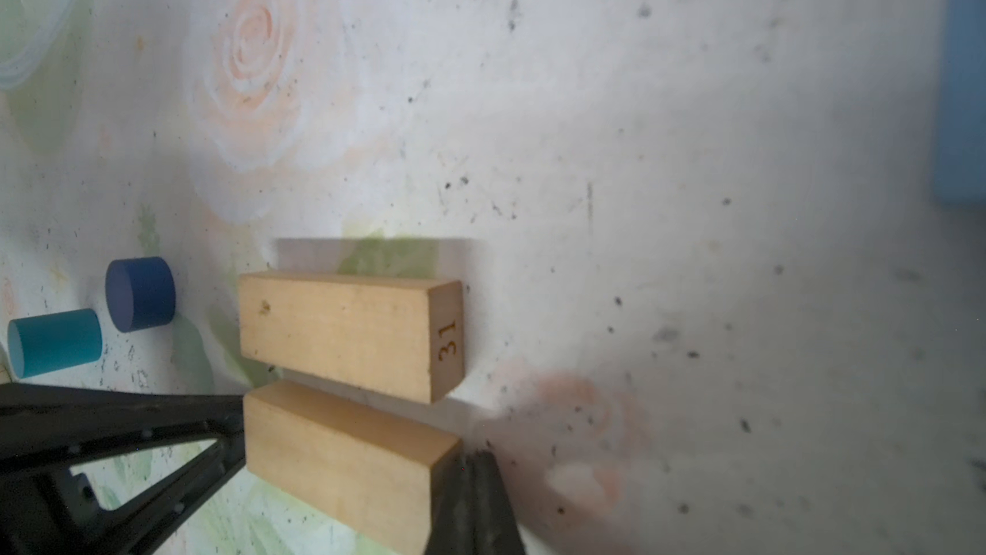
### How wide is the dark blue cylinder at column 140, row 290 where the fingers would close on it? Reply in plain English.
Approximately 0.030 m.

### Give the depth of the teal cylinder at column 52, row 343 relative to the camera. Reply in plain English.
Maybe 0.206 m.

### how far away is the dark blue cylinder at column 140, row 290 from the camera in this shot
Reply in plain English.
It's roughly 0.163 m from the lens.

